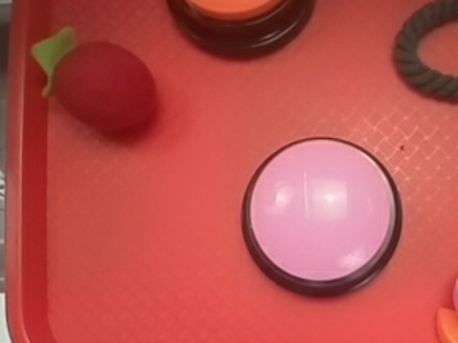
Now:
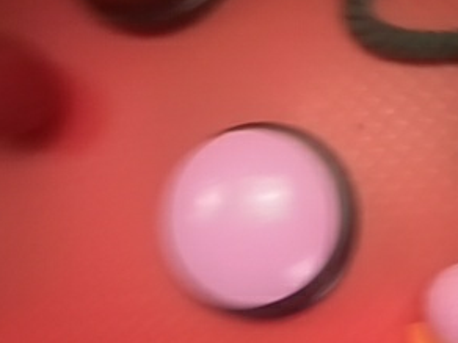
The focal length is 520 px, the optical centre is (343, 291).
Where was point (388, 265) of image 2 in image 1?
[419, 261]
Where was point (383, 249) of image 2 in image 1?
[416, 248]
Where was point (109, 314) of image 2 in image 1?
[181, 287]
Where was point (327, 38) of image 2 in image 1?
[379, 76]
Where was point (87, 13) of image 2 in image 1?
[180, 36]
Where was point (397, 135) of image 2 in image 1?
[432, 157]
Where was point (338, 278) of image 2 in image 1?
[379, 268]
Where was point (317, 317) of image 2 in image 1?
[359, 300]
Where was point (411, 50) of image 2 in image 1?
[447, 91]
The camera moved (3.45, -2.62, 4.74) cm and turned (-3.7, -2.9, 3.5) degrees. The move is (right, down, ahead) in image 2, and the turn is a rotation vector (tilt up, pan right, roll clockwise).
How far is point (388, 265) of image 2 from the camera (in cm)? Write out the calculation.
In image 1: (419, 261)
Lens distortion: small
Without the rotation = (419, 261) rotated by (3.7, 2.9, -3.5) degrees = (444, 221)
Shift in x = 444 - 388 = 56 px
Pixels from centre = 444 - 343 = 101 px
Depth = (focal length * move right - pixels from centre * move ahead) / shift = (520 * 3.45 - 101 * 4.74) / 56 = (1794 - 478.74) / 56 = 1315.26 / 56 = 23.5 cm
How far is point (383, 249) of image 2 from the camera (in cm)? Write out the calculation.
In image 1: (416, 248)
Lens distortion: small
Without the rotation = (416, 248) rotated by (3.7, 2.9, -3.5) degrees = (440, 208)
Shift in x = 440 - 383 = 57 px
Pixels from centre = 440 - 343 = 97 px
Depth = (focal length * move right - pixels from centre * move ahead) / shift = (520 * 3.45 - 97 * 4.74) / 57 = (1794 - 459.78) / 57 = 1334.22 / 57 = 23.4 cm
